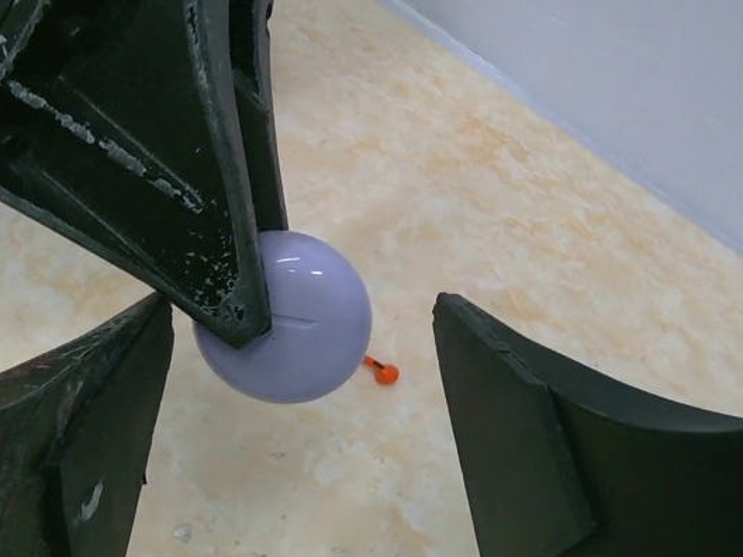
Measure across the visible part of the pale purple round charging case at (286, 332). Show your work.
True size: about 4.6 cm
Opposite edges: (244, 393), (341, 255)
Apparent size = sqrt((341 - 244)^2 + (393 - 255)^2) = 169 px
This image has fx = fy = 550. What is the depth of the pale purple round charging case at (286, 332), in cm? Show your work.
Depth = focal length * true size / apparent size = 550 * 4.6 / 169 = 15.0 cm
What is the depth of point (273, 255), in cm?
13.9
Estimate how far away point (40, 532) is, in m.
0.075
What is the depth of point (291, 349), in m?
0.142
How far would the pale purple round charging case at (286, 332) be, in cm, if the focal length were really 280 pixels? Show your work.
Depth = focal length * true size / apparent size = 280 * 4.6 / 169 = 7.6 cm
